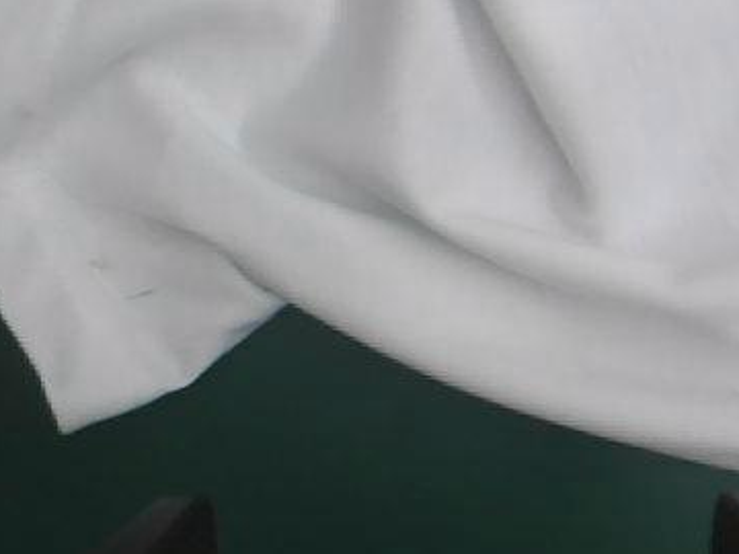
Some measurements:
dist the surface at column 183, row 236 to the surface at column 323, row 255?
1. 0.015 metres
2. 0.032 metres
2. 0.032 metres
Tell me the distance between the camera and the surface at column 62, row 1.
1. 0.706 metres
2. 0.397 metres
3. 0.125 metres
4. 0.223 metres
4. 0.223 metres
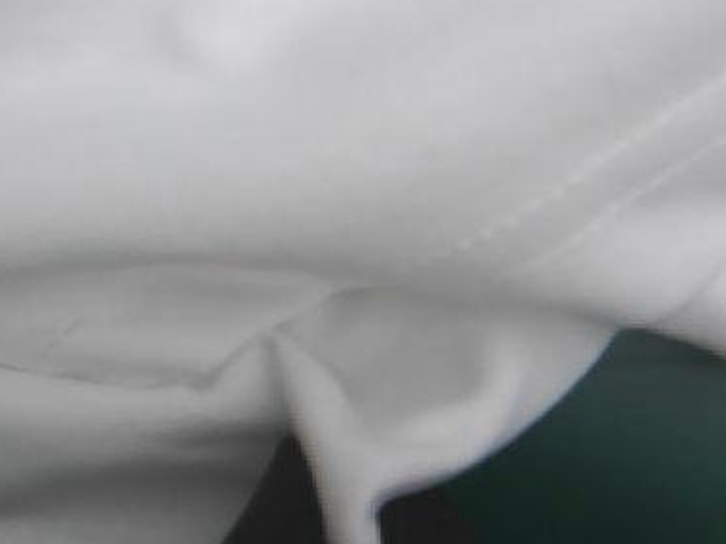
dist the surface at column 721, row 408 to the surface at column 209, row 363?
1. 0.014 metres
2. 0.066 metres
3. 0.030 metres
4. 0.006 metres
2. 0.066 metres
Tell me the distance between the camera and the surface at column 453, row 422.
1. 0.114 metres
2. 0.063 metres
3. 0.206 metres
1. 0.114 metres
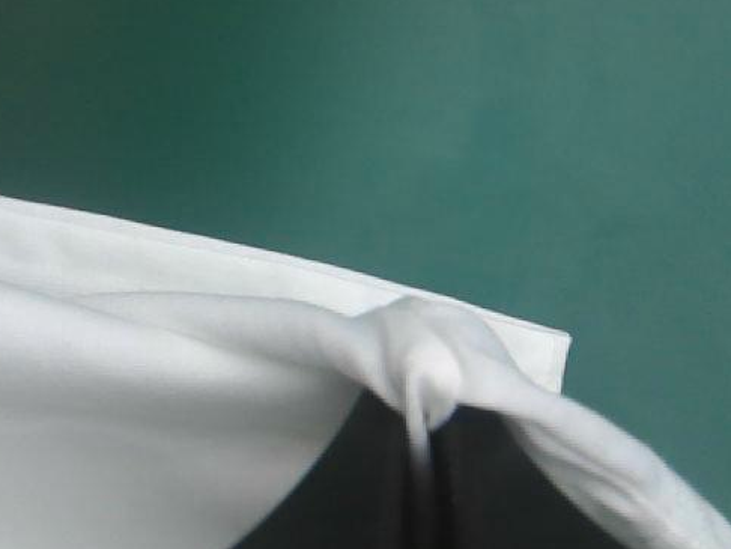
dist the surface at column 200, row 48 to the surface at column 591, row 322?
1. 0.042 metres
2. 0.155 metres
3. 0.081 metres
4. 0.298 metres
2. 0.155 metres
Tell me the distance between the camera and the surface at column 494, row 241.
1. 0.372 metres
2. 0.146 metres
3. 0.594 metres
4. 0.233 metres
4. 0.233 metres
